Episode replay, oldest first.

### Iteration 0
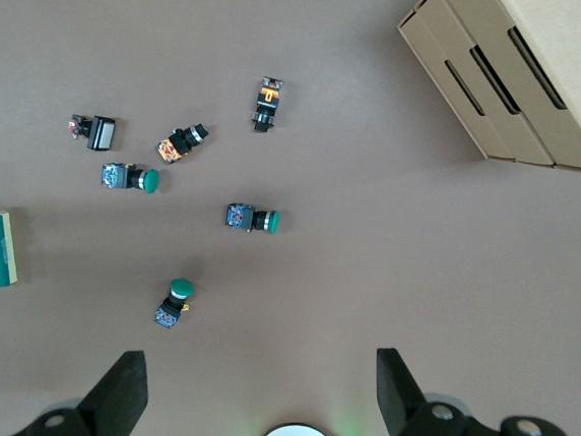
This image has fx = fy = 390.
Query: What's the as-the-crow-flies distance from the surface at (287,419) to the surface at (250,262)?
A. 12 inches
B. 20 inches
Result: A
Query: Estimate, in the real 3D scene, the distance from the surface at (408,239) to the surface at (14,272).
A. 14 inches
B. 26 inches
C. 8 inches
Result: B

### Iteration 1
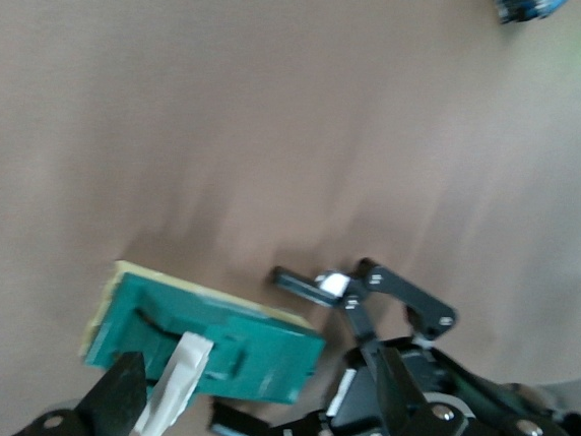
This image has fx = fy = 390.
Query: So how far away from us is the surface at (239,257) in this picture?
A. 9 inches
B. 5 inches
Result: A
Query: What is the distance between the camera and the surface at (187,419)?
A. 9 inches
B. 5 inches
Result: A
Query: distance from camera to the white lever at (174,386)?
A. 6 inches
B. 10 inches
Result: A
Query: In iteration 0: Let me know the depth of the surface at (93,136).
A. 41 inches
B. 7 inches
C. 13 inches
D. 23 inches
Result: D
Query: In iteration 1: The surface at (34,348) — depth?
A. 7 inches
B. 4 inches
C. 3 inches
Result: A
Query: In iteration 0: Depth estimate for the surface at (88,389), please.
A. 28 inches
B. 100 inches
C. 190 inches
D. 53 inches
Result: A
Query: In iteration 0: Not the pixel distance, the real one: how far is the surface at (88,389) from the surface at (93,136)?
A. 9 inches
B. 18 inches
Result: B
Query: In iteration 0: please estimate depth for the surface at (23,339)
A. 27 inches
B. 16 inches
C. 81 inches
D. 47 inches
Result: A
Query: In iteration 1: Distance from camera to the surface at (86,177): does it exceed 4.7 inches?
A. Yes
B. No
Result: A
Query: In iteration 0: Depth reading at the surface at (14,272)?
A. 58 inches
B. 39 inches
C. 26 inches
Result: C
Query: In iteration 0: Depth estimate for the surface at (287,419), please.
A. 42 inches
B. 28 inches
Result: B
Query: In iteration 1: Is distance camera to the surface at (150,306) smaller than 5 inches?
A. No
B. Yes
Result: A
